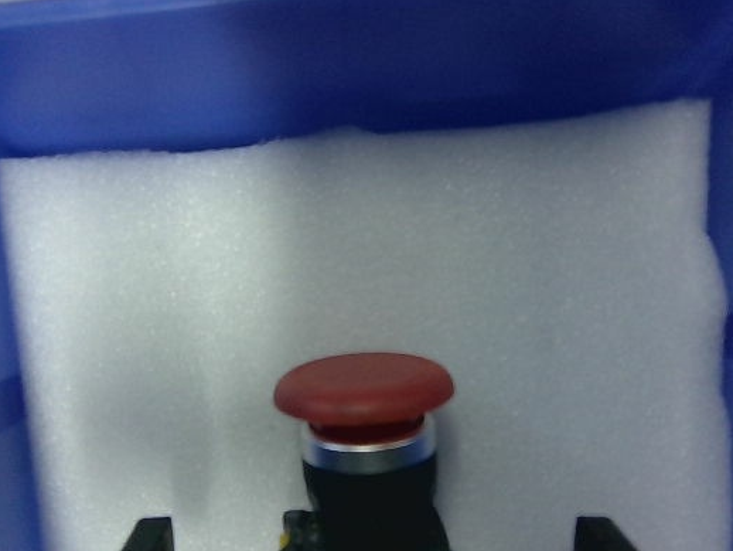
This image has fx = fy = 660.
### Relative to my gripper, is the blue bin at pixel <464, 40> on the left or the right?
Right.

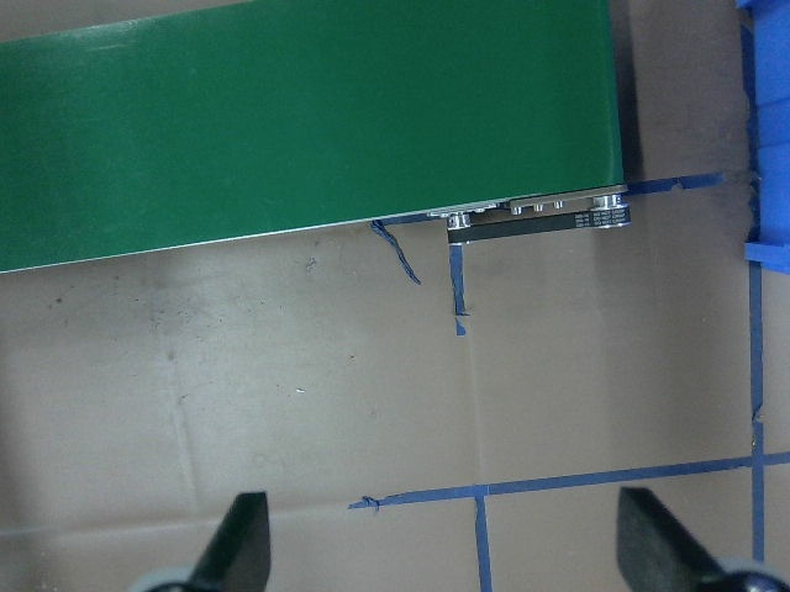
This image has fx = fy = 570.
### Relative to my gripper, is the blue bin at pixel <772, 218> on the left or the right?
Right.

